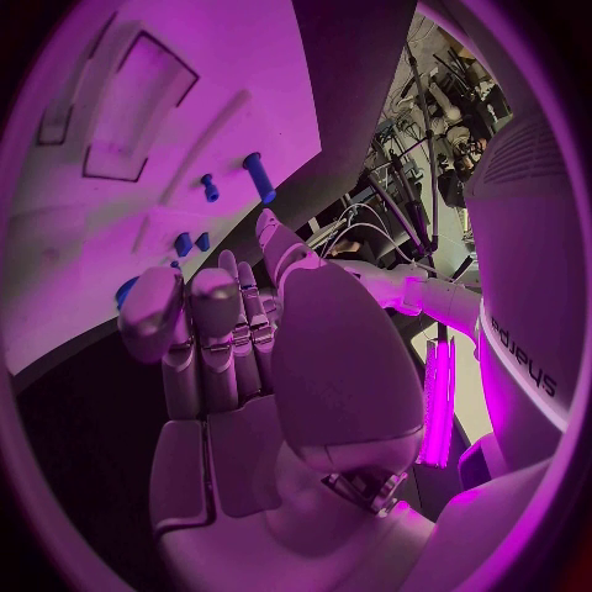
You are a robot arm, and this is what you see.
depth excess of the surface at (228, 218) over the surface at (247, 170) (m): 0.075
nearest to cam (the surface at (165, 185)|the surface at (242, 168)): surface at (165, 185)
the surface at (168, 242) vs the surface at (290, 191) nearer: surface at (168, 242)
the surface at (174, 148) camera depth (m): 0.087
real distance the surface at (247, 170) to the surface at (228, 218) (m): 0.090
